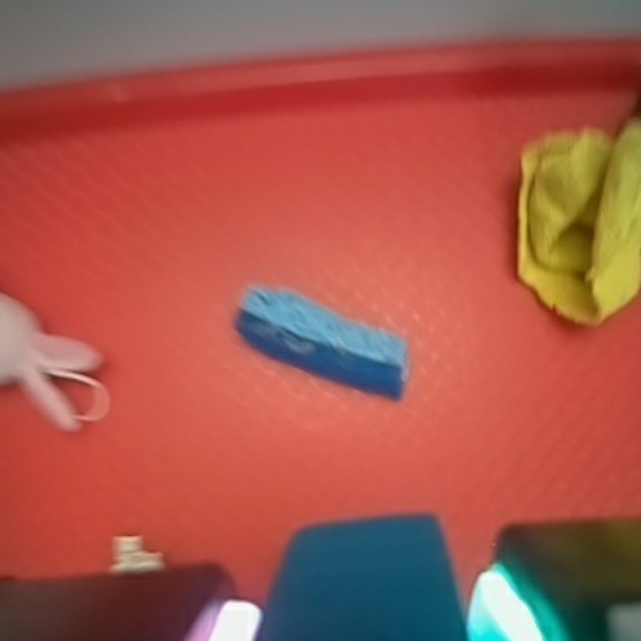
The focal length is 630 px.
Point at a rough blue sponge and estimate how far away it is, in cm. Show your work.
Pixel: (322, 341)
Edge pixels: (240, 308), (406, 375)
Apparent size = √((406 - 240)² + (375 - 308)²) = 179 px
Actual size ≈ 7.6 cm
Distance from the camera = focal length · actual size / apparent size = 630 · 7.6 / 179 = 26.7 cm
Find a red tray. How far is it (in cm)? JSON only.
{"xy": [267, 75], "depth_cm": 27.0}
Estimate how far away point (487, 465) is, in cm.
28.3
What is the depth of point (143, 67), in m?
0.268
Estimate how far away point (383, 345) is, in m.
0.269
